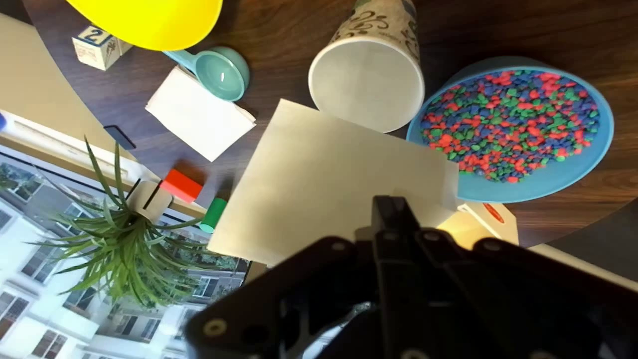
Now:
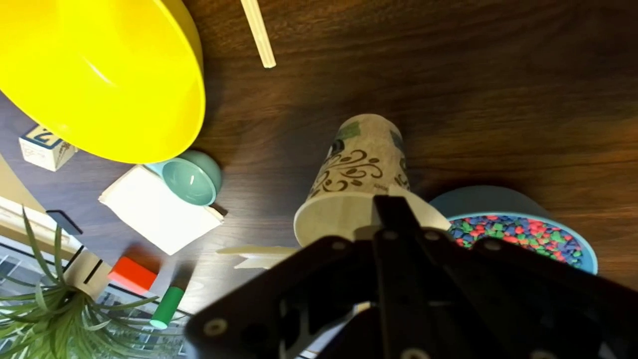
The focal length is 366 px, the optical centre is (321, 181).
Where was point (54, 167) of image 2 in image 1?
[103, 66]
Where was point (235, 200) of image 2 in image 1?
[263, 99]
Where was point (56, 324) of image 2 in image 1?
[123, 241]
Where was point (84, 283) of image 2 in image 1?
[144, 209]
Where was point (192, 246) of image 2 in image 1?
[230, 152]
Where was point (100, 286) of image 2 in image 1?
[158, 212]
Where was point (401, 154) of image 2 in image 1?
[411, 18]
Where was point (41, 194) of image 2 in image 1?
[98, 109]
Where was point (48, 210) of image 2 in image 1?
[105, 126]
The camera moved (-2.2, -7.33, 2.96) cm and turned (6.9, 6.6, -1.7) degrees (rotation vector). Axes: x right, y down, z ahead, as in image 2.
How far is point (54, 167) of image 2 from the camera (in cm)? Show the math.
In image 1: (103, 66)
Lens distortion: small
Corrected for the turn = (103, 66) rotated by (-6.9, -6.6, 1.7) degrees = (53, 99)
Disparity in y = 99 - 167 = -68 px
Pixels from centre = 99 - 181 = -82 px
Depth = (focal length · move down - pixels from centre · move ahead) / disparity = (366 · (-7.33) - (-82) · 2.96) / (-68) = (-2682.78 - (-242.72)) / (-68) = -2440.06 / (-68) = 35.9 cm
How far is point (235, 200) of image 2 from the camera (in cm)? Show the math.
In image 1: (263, 99)
Lens distortion: small
Corrected for the turn = (263, 99) rotated by (-6.9, -6.6, 1.7) degrees = (222, 141)
Disparity in y = 141 - 200 = -59 px
Pixels from centre = 141 - 181 = -40 px
Depth = (focal length · move down - pixels from centre · move ahead) / disparity = (366 · (-7.33) - (-40) · 2.96) / (-59) = (-2682.78 - (-118.4)) / (-59) = -2564.38 / (-59) = 43.5 cm
